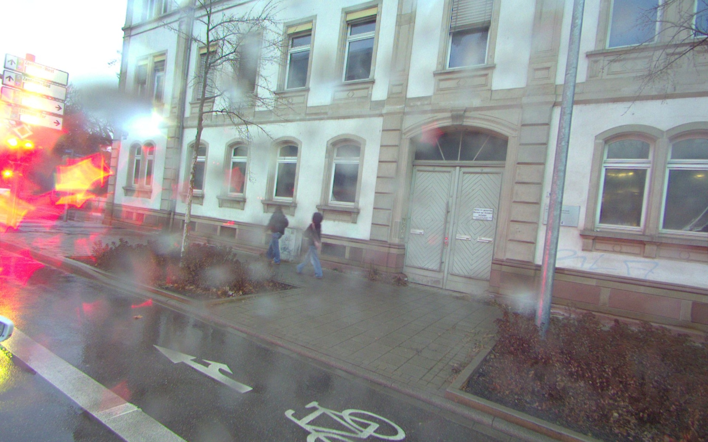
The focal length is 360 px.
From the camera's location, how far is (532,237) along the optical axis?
805 centimetres

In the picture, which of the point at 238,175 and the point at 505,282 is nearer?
the point at 505,282

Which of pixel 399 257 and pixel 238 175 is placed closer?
pixel 399 257

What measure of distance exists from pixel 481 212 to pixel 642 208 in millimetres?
3212

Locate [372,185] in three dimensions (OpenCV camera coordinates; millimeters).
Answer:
(470, -1254, 10366)

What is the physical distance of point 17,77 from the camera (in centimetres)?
1300

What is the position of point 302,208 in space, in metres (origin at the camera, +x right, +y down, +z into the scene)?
(-1.69, -0.70, 11.67)

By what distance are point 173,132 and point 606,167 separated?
15152 mm

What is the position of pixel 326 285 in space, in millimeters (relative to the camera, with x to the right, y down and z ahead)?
(-652, 1202, 8309)

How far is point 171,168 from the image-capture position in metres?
15.1

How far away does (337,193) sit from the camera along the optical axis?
11099 mm

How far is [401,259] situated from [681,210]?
19.5ft

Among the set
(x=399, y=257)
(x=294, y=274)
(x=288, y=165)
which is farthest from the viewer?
(x=288, y=165)

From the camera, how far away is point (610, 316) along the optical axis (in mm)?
7279

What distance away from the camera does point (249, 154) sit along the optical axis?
513 inches

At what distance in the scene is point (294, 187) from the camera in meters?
11.9

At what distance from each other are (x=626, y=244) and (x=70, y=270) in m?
11.2

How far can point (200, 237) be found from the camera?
14.2 m

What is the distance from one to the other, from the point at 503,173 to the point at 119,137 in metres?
17.6

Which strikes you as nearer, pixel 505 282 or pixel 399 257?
pixel 505 282

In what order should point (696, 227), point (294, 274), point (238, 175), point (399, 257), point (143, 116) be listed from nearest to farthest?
point (696, 227) < point (294, 274) < point (399, 257) < point (238, 175) < point (143, 116)

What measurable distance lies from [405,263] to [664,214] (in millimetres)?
5691

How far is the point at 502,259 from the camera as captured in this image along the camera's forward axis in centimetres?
843
